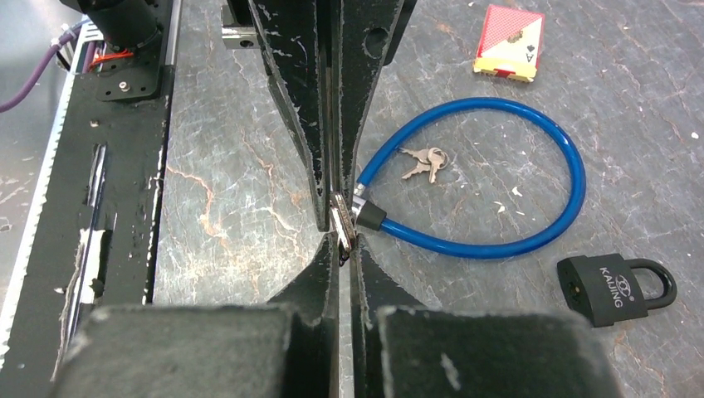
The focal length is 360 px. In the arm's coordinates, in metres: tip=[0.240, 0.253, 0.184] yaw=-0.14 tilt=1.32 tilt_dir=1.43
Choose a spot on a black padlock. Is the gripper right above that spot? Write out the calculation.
Black padlock: pixel (602, 292)
Going straight down, the gripper lands at: (346, 240)
Offset right in the picture ≈ 0.199 m
Offset up in the picture ≈ 0.003 m
Picture right, in the arm's axes = (cos(yaw), sin(yaw)) = (cos(-0.14), sin(-0.14)) = (0.990, -0.140)
Picture up, in the arm's axes = (-sin(yaw), cos(yaw)) = (0.140, 0.990)
Move = offset right × picture right + offset up × picture up = 0.199 × (0.990, -0.140) + 0.003 × (0.140, 0.990) = (0.197, -0.025) m
Target = tip + move = (0.240, 0.253) + (0.197, -0.025) = (0.437, 0.228) m
Distance to move = √(0.197² + (-0.025)²) = 0.199 m
Lined up (within 0.02 m)? 0.199 ≥ 0.02, so no
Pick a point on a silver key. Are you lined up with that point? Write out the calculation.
Silver key: pixel (421, 167)
Going straight down, the gripper lands at: (346, 240)
Offset right in the picture ≈ 0.070 m
Offset up in the picture ≈ 0.132 m
Picture right, in the arm's axes = (cos(yaw), sin(yaw)) = (cos(-0.14), sin(-0.14)) = (0.990, -0.140)
Picture up, in the arm's axes = (-sin(yaw), cos(yaw)) = (0.140, 0.990)
Move = offset right × picture right + offset up × picture up = 0.070 × (0.990, -0.140) + 0.132 × (0.140, 0.990) = (0.088, 0.121) m
Target = tip + move = (0.240, 0.253) + (0.088, 0.121) = (0.328, 0.374) m
Distance to move = √(0.088² + 0.121²) = 0.150 m
Lined up (within 0.02 m)? 0.150 ≥ 0.02, so no
